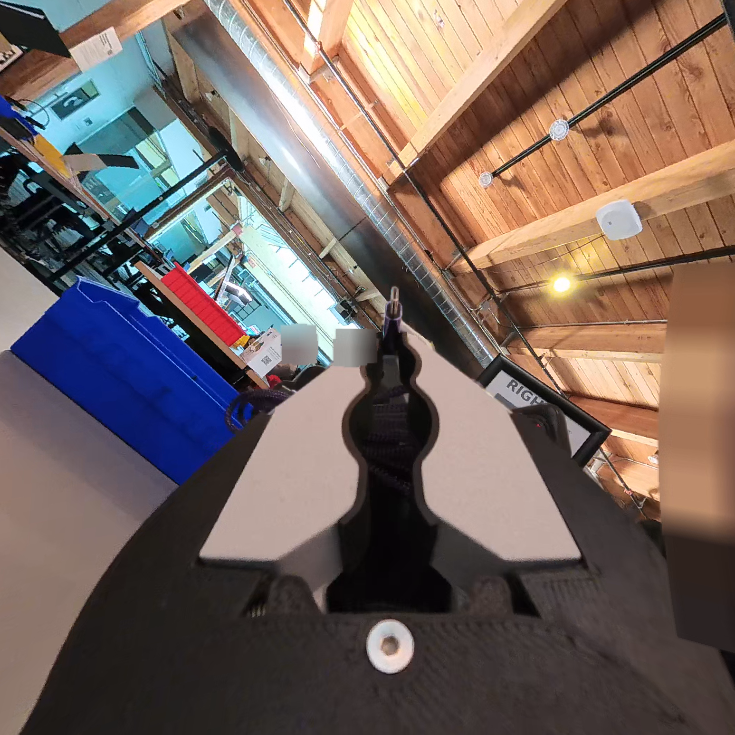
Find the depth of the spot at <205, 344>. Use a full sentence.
In this image, the depth of the spot at <205, 344> is roughly 1794 mm.
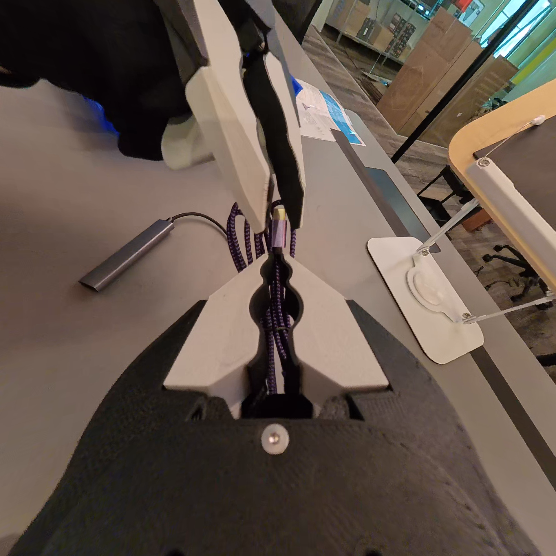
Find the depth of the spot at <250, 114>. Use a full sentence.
In this image, the depth of the spot at <250, 114> is roughly 104 mm.
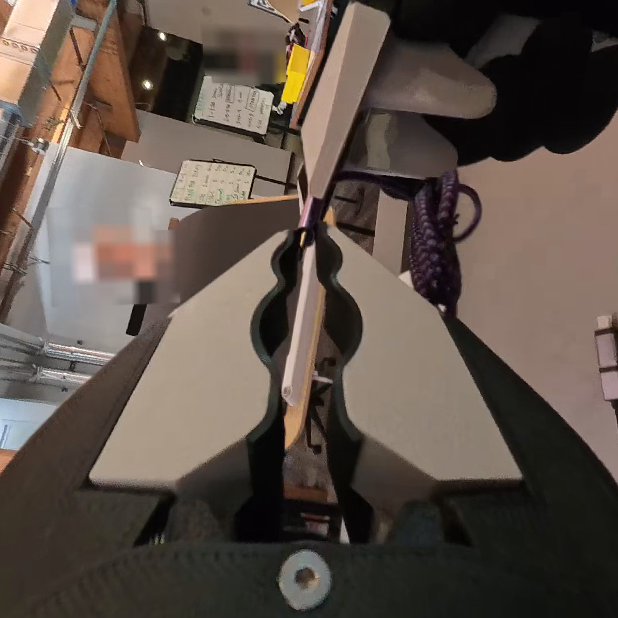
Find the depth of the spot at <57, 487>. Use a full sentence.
In this image, the depth of the spot at <57, 487> is roughly 65 mm.
